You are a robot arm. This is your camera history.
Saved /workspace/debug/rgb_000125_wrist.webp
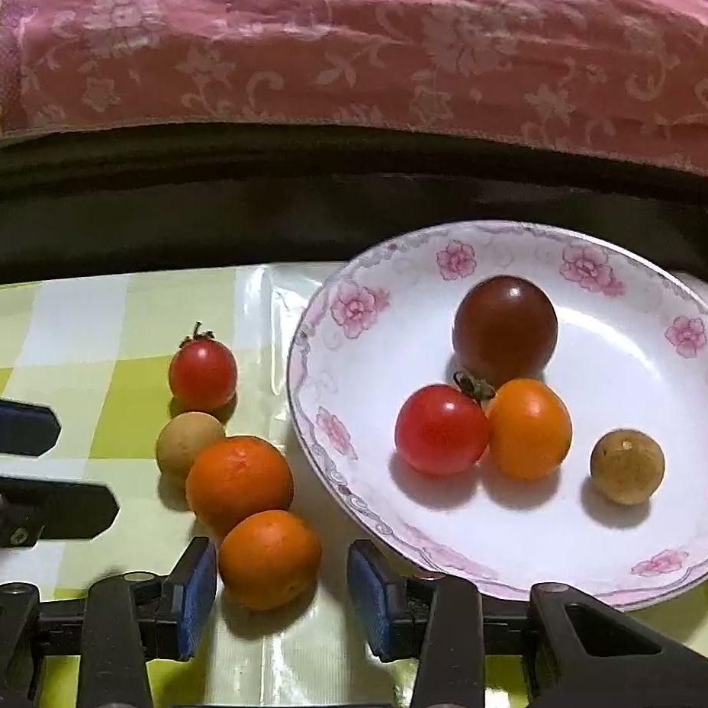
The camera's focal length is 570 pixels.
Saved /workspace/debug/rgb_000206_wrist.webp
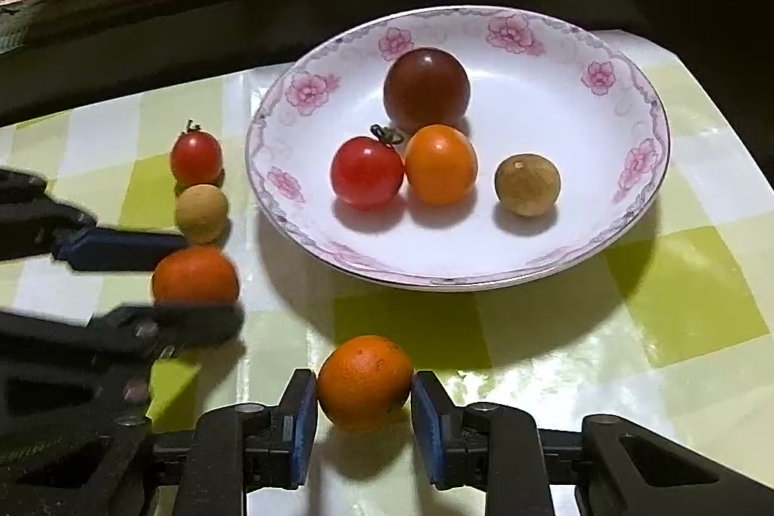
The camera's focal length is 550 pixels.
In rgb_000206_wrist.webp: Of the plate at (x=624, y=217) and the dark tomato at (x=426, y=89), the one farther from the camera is the dark tomato.
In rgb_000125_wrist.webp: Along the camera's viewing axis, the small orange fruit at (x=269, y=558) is 6.1 in out.
